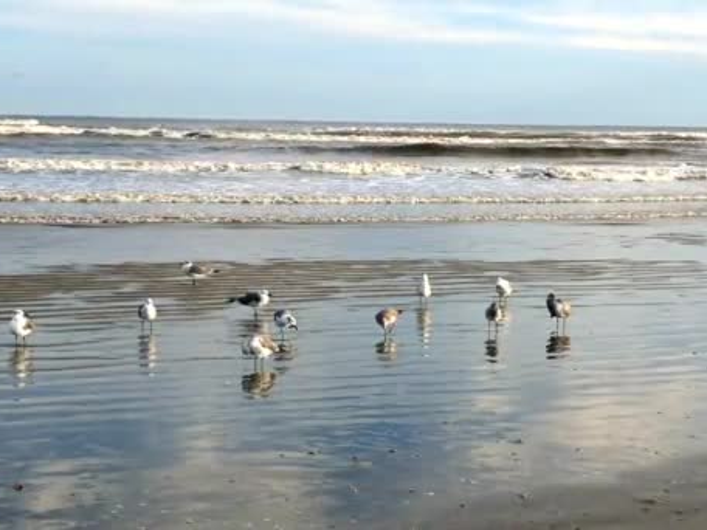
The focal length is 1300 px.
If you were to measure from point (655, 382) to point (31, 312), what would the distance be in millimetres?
6100

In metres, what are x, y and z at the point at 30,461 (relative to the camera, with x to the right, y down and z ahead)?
(-1.71, 1.04, 6.90)

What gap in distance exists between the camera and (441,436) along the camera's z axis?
751cm

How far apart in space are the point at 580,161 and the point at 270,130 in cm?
2524

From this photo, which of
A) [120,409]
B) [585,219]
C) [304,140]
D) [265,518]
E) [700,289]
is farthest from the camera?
[304,140]

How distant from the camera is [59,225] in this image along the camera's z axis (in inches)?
790

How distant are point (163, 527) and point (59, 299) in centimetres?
761

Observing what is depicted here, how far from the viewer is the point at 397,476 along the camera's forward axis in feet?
21.8

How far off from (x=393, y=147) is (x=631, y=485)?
46486mm

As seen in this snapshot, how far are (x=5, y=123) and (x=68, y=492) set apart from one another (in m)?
59.6

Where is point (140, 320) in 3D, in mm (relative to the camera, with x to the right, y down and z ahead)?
(-1954, 505, 11936)

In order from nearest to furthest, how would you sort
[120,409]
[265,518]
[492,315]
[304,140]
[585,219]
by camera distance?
[265,518] < [120,409] < [492,315] < [585,219] < [304,140]

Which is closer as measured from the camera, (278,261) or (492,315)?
(492,315)

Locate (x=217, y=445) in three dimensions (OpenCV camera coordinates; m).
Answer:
(-0.76, 1.01, 7.27)

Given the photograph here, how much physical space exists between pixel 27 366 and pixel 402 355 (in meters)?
2.90

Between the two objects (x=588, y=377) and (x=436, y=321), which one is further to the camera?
(x=436, y=321)

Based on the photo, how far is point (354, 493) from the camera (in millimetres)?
6356

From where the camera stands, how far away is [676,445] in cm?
732

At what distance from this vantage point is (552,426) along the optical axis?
25.4ft

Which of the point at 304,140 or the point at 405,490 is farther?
the point at 304,140

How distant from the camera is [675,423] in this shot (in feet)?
25.7

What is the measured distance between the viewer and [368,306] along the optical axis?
13.1 m

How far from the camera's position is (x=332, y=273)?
50.5 feet
